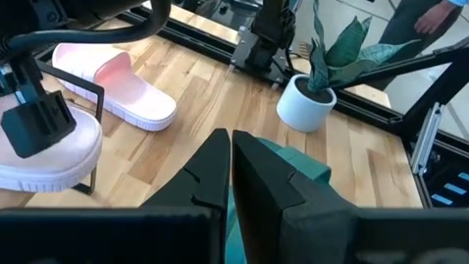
[request] How far left or right should I steer the arm to line up with the pink slide at (137,102)?
a. right 12.6 cm
b. left 12.6 cm
[reply] b
[request] how much further does the gripper need to advance to be level with the pink slide at (137,102)
a. 39.5 cm
b. 20.4 cm
[reply] a
